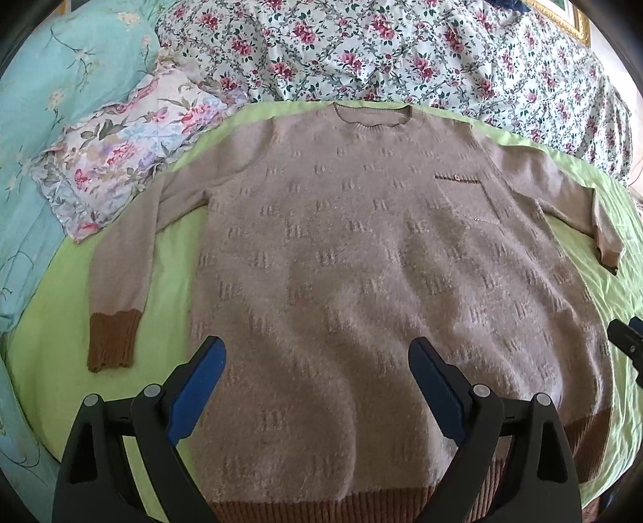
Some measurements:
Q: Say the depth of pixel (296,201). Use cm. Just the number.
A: 27.8
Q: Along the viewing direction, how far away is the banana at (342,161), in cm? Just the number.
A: not visible
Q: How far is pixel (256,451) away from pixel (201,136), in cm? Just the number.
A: 45.6
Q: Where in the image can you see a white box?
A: not in frame
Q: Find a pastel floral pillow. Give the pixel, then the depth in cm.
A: (116,161), 27.3 centimeters
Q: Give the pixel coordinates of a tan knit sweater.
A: (361,257)
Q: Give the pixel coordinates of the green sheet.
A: (173,257)
